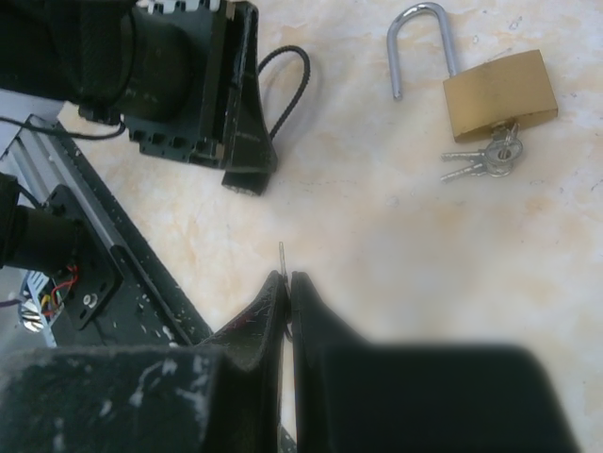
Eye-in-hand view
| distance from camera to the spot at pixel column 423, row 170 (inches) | 10 |
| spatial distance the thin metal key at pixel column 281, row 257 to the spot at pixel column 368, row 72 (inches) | 6 |
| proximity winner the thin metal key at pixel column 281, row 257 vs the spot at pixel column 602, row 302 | spot at pixel column 602, row 302 |
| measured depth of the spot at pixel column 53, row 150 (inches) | 20 |
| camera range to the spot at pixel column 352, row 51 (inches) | 12 |
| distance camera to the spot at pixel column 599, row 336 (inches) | 7 |
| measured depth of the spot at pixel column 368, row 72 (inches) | 12 |
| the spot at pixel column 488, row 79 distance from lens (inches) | 9 |
